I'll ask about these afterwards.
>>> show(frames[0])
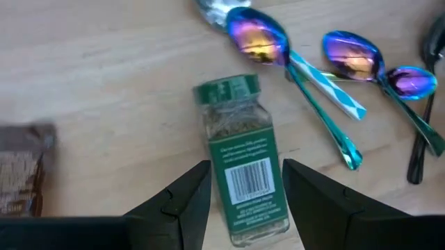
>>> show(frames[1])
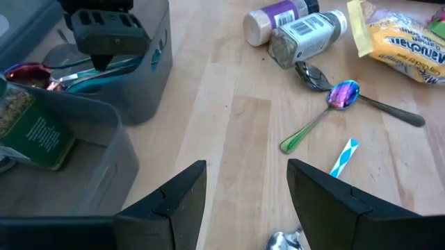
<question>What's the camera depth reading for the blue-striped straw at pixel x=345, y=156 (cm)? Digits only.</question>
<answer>24.1</answer>
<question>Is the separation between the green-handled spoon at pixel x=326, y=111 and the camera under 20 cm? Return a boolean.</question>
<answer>False</answer>
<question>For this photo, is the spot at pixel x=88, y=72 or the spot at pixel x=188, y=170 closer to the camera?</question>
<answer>spot at pixel x=188, y=170</answer>
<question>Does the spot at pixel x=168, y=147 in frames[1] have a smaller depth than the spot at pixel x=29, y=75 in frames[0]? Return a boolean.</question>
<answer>False</answer>
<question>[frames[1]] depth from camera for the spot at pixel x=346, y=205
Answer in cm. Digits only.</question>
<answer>6.2</answer>
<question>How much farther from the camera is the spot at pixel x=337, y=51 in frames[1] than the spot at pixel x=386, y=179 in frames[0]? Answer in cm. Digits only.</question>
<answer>11.8</answer>
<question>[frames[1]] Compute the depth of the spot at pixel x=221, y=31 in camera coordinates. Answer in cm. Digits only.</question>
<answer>35.2</answer>
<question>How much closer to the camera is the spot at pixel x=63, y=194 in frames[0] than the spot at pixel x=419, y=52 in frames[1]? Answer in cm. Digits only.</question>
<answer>11.2</answer>
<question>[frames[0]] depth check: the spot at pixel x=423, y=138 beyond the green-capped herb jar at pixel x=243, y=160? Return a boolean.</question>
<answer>True</answer>
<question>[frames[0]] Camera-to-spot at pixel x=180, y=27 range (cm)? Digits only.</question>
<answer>16.2</answer>
